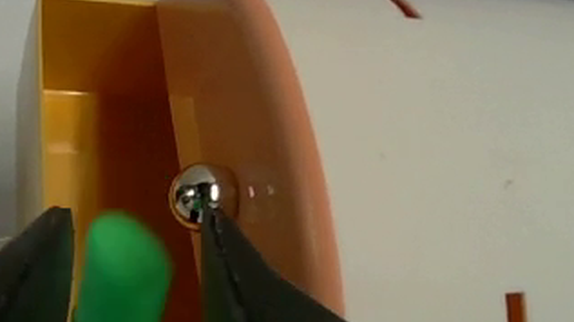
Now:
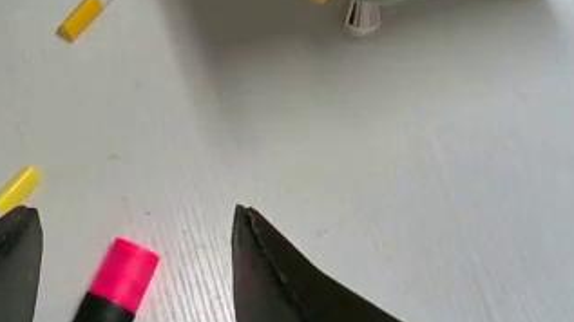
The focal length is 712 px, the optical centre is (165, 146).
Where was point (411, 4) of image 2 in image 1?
out of view
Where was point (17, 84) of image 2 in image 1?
out of view
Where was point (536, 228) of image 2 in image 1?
out of view
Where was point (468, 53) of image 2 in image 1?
out of view
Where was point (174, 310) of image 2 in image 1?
out of view
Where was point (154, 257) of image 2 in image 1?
out of view
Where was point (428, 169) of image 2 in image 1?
out of view
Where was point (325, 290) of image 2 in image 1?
on the gripper
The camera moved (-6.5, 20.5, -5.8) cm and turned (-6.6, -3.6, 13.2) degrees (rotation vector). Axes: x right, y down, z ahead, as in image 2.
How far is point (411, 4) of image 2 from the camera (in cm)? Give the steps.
In image 1: out of view, so can't triangulate
Depth by eye ≈ 46.8 cm
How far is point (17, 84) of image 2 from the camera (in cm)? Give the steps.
In image 1: out of view, so can't triangulate
Depth by eye ≈ 41.4 cm
